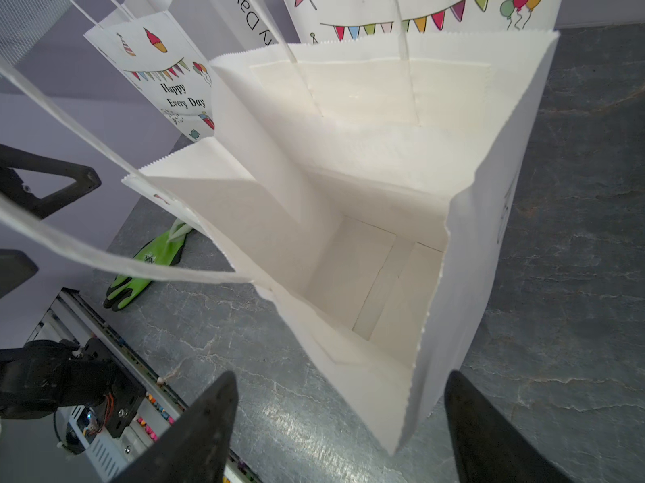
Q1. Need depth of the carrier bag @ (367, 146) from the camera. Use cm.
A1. Somewhere near 20.7 centimetres.

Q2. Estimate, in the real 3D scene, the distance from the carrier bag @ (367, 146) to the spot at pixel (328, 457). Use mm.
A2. Looks like 320 millimetres.

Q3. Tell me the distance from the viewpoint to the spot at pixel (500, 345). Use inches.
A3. It's 11.2 inches away.

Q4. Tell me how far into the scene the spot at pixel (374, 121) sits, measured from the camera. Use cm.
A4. Estimated at 18.0 centimetres.

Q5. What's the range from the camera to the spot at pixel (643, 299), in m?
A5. Estimated at 0.249 metres.

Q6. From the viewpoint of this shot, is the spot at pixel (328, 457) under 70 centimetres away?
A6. yes

